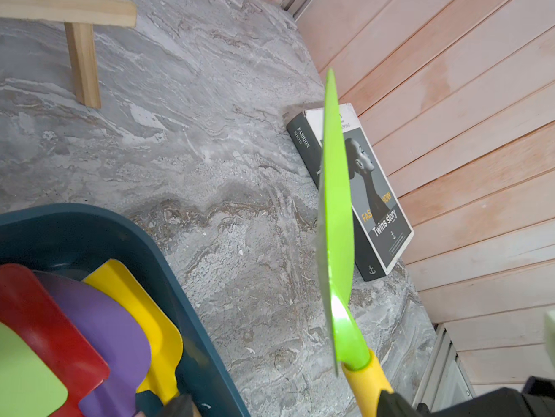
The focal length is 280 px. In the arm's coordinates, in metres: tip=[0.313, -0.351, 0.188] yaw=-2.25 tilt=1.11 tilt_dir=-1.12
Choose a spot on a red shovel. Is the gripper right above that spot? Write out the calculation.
Red shovel: pixel (6, 293)
Spot straight below the gripper: (139, 403)
Gap right in the image ≈ -0.088 m
Gap up in the image ≈ 0.052 m
Image right, in the arm's axes = (cos(yaw), sin(yaw)) = (cos(-2.25), sin(-2.25)) = (-0.628, -0.778)
Image up, in the arm's axes = (-sin(yaw), cos(yaw)) = (0.778, -0.628)
Move = gap right · image right + gap up · image up = -0.088 · (-0.628, -0.778) + 0.052 · (0.778, -0.628) = (0.096, 0.036) m
Target = tip + move = (0.313, -0.351) + (0.096, 0.036) = (0.409, -0.315) m
Length of the move = √(0.096² + 0.036²) = 0.103 m
Lined up (within 0.02 m)? 0.103 ≥ 0.02, so no
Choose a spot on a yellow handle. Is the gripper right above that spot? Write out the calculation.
Yellow handle: pixel (366, 381)
Spot straight below the gripper: (139, 403)
Gap right in the image ≈ 0.054 m
Gap up in the image ≈ 0.009 m
Image right, in the arm's axes = (cos(yaw), sin(yaw)) = (cos(-2.25), sin(-2.25)) = (-0.628, -0.778)
Image up, in the arm's axes = (-sin(yaw), cos(yaw)) = (0.778, -0.628)
Move = gap right · image right + gap up · image up = 0.054 · (-0.628, -0.778) + 0.009 · (0.778, -0.628) = (-0.027, -0.048) m
Target = tip + move = (0.313, -0.351) + (-0.027, -0.048) = (0.286, -0.399) m
Length of the move = √((-0.027)² + (-0.048)²) = 0.055 m
Lined up (within 0.02 m)? 0.055 ≥ 0.02, so no
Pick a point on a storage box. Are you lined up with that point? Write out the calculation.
Storage box: pixel (383, 231)
Spot straight below the gripper: (139, 403)
Gap right in the image ≈ 0.330 m
Gap up in the image ≈ 0.237 m
Image right, in the arm's axes = (cos(yaw), sin(yaw)) = (cos(-2.25), sin(-2.25)) = (-0.628, -0.778)
Image up, in the arm's axes = (-sin(yaw), cos(yaw)) = (0.778, -0.628)
Move = gap right · image right + gap up · image up = 0.330 · (-0.628, -0.778) + 0.237 · (0.778, -0.628) = (-0.023, -0.406) m
Target = tip + move = (0.313, -0.351) + (-0.023, -0.406) = (0.290, -0.757) m
Length of the move = √((-0.023)² + (-0.406)²) = 0.407 m
Lined up (within 0.02 m)? 0.407 ≥ 0.02, so no
